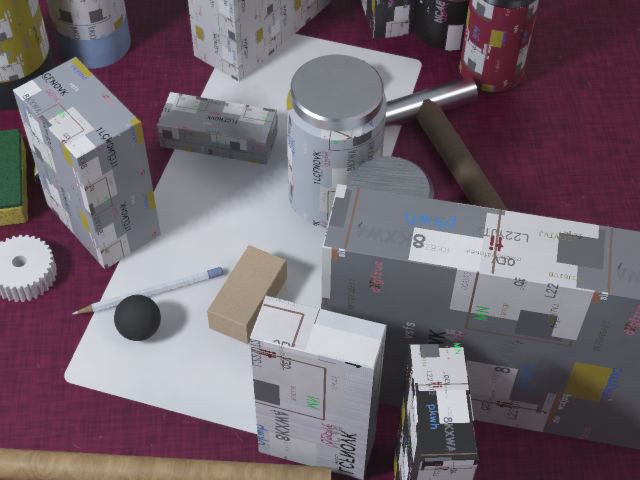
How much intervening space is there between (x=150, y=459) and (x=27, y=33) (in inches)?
17.36

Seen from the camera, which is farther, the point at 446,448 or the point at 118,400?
the point at 118,400

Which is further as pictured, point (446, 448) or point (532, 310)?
point (532, 310)

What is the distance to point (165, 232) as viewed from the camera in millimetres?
1038

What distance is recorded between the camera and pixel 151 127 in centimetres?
111.6

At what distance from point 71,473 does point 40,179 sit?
11.38 inches

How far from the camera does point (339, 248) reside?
0.77 m

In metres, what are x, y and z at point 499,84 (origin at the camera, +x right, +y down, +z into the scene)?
(0.182, -0.157, 1.134)

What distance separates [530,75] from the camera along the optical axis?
1164mm

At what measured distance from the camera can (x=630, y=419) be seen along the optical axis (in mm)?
877

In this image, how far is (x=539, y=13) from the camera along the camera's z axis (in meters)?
1.22

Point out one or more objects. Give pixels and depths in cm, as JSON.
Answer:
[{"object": "box", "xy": [316, 385], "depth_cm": 79.1}]

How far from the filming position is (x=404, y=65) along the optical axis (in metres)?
1.17

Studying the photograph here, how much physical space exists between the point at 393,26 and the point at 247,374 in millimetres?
435

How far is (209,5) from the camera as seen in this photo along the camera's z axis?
1096 millimetres

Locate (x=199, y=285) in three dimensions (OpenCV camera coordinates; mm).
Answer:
(-108, 41, 1004)

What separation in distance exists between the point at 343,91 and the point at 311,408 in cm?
27.7

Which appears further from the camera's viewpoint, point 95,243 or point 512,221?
point 95,243
